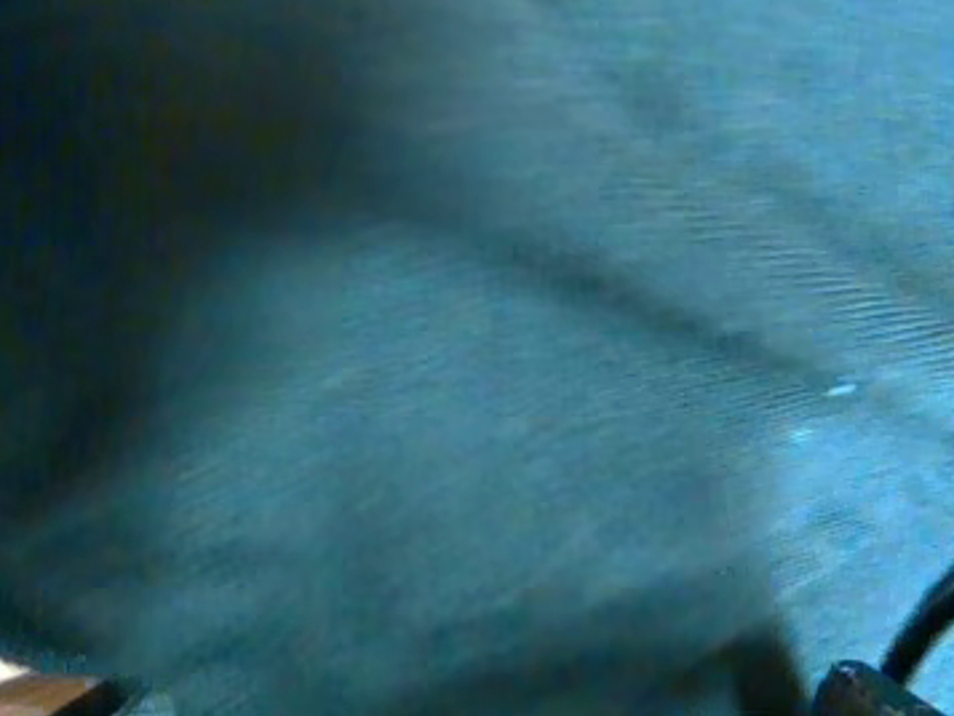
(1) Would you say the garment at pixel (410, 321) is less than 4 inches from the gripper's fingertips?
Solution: yes
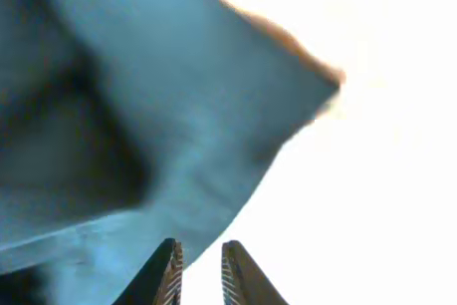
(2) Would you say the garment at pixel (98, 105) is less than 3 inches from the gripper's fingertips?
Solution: no
